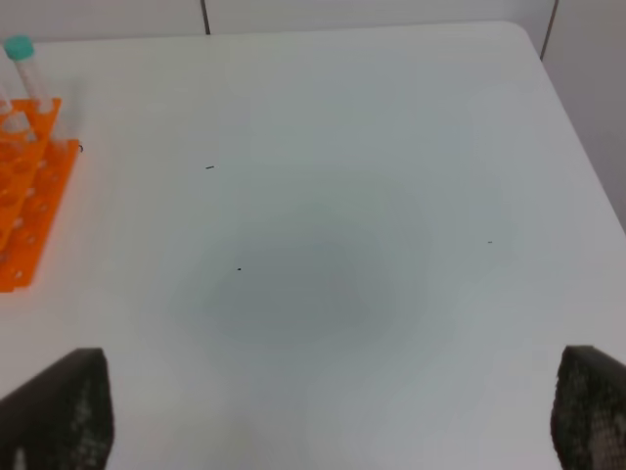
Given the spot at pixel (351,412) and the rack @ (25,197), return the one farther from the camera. the rack @ (25,197)
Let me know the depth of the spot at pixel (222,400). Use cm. ~35.5cm
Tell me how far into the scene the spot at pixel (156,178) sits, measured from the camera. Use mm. ~482mm
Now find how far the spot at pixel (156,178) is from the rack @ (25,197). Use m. ~0.095m
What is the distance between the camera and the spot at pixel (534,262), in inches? ~16.6in
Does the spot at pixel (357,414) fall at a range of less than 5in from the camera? no
